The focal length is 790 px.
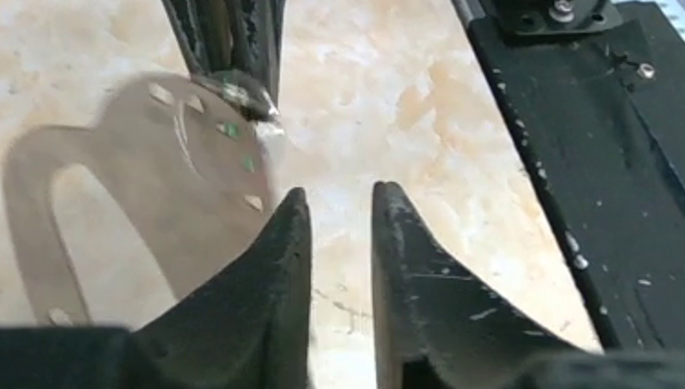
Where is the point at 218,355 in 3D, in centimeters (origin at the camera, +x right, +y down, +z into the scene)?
(-1.1, 1.4, 7.4)

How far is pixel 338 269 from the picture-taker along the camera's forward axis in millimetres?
309

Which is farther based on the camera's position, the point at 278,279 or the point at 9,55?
the point at 9,55

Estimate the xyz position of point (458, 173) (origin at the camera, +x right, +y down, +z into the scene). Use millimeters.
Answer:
(51, -10, 347)

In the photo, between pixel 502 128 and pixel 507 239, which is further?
pixel 502 128

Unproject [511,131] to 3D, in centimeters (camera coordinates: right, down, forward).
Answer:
(8.0, -3.0, 37.1)

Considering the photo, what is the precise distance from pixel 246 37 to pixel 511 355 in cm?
10.5

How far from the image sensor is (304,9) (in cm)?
40.2

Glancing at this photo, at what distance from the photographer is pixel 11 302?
284 mm

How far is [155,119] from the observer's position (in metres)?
0.176

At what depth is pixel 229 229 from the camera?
0.177 m

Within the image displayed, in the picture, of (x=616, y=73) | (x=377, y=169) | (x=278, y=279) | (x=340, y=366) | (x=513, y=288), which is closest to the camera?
(x=278, y=279)

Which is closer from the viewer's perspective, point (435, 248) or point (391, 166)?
point (435, 248)

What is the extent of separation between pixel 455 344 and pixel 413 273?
23 mm

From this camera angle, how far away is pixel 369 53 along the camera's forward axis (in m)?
0.388

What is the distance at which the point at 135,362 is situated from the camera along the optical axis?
38 millimetres

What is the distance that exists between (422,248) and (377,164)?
0.232 metres

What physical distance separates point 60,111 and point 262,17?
20.8cm

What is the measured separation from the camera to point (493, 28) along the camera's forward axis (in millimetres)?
408

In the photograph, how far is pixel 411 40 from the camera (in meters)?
0.397

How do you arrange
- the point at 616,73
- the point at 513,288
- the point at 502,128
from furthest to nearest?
the point at 616,73 → the point at 502,128 → the point at 513,288

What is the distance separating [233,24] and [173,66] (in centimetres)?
21.3
